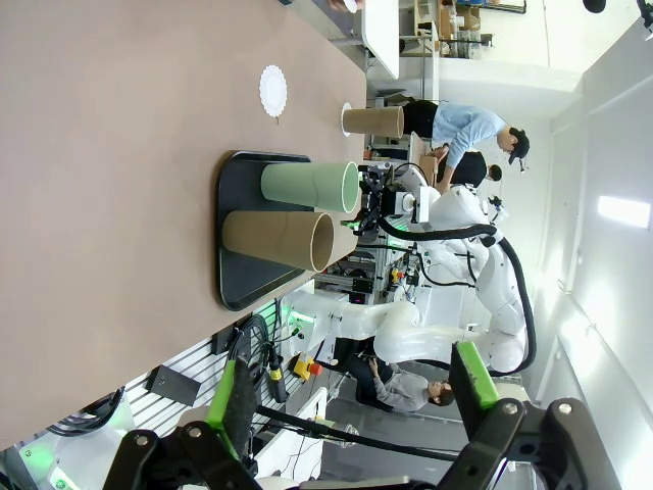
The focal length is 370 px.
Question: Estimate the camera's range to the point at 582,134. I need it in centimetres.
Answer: ~347.7 centimetres

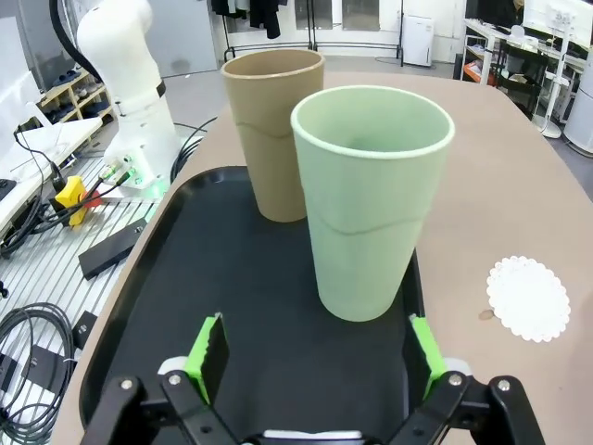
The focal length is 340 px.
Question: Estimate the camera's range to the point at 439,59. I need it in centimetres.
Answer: ~345.0 centimetres

